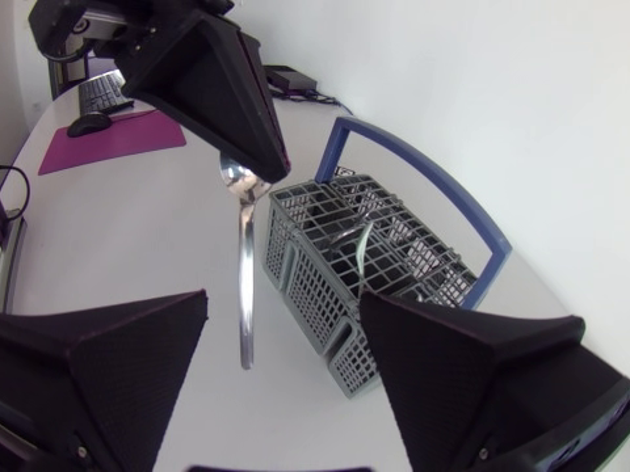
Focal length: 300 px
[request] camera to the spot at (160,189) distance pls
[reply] About 0.458 m.
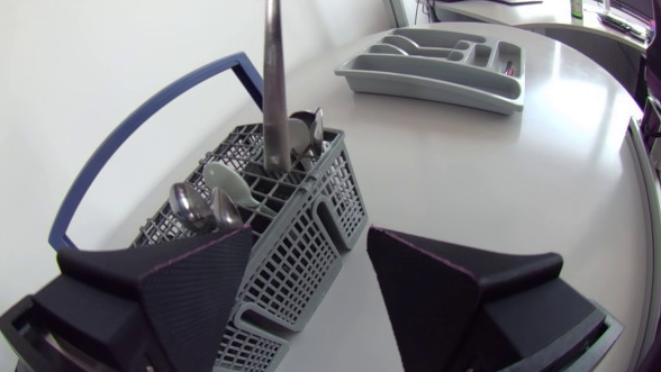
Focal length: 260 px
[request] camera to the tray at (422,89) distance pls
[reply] About 0.385 m.
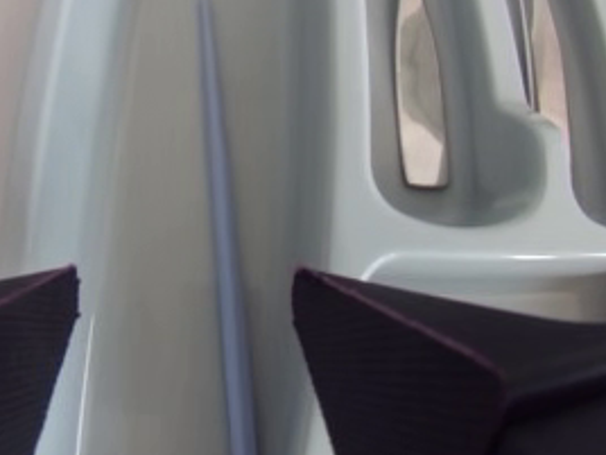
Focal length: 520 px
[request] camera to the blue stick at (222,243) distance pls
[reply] About 0.167 m.
